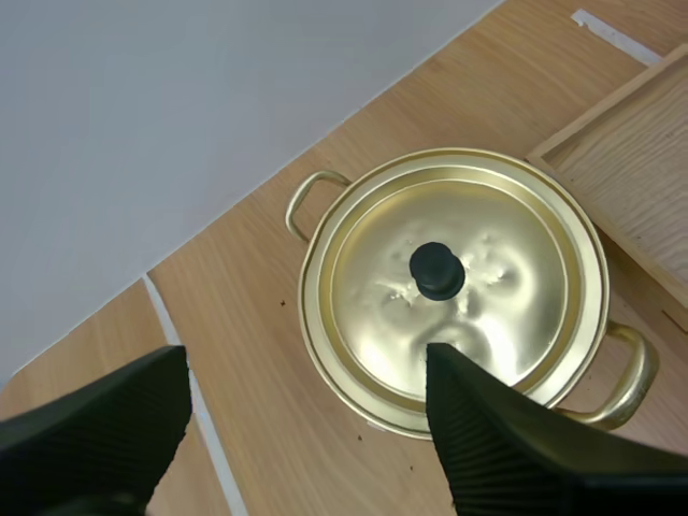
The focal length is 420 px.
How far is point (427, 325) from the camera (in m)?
0.229
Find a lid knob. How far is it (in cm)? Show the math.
Pixel: (438, 273)
Edges: (416, 282), (458, 260)
Apparent size = sqrt((458 - 416)**2 + (282 - 260)**2) = 47 px
True size ~ 2.4 cm
Distance = focal length * true size / apparent size = 420 * 2.4 / 47 = 21.4 cm
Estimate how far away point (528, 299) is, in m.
0.220
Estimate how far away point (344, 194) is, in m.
0.272
